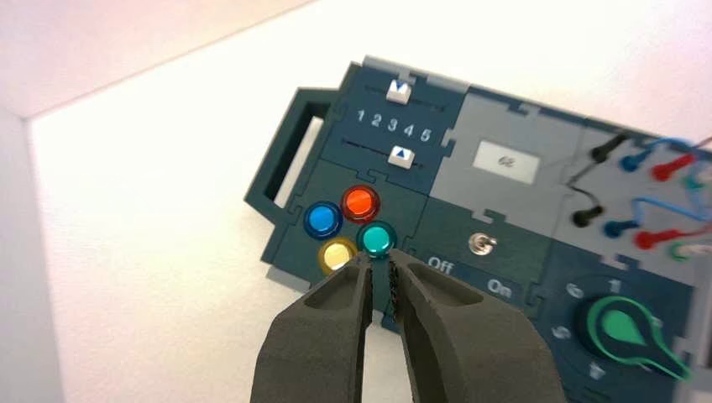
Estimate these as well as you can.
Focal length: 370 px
the surface at (119, 274) depth value - 41 cm
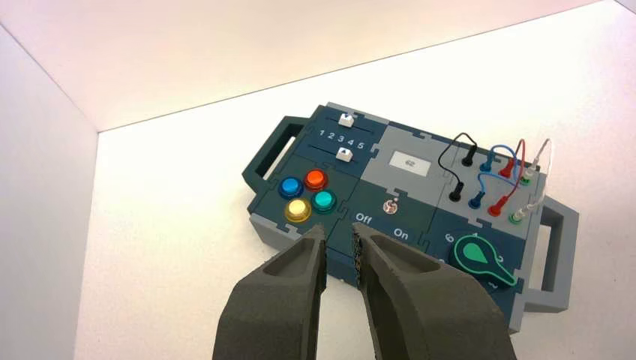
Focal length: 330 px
the surface at (491, 83) depth value - 60 cm
